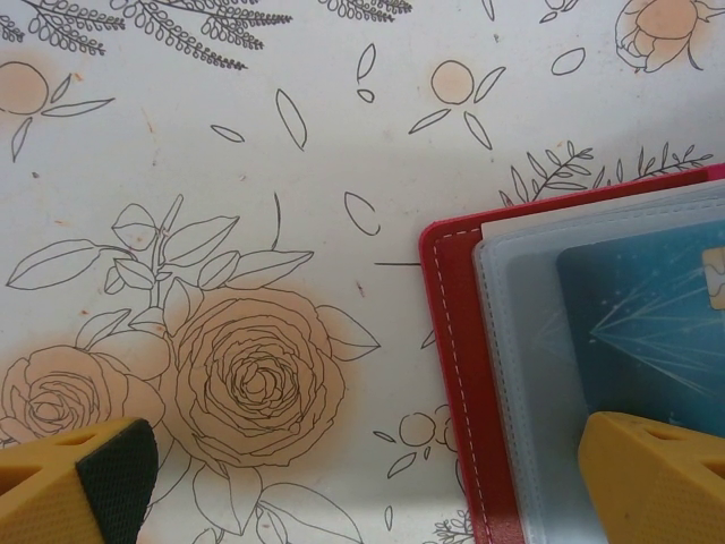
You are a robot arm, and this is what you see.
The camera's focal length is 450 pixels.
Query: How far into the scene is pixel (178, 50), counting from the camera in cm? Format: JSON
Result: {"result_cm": 9.2}
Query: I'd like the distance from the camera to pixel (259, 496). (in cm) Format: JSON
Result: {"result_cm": 10.0}
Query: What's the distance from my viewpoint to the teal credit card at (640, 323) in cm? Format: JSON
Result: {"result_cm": 8.8}
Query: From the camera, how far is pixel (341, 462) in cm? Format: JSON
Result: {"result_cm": 10.1}
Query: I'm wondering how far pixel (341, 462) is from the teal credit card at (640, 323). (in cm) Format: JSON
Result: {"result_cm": 6.9}
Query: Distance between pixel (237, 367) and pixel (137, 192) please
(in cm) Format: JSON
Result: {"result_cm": 4.3}
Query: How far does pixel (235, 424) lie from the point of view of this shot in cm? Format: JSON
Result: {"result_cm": 9.9}
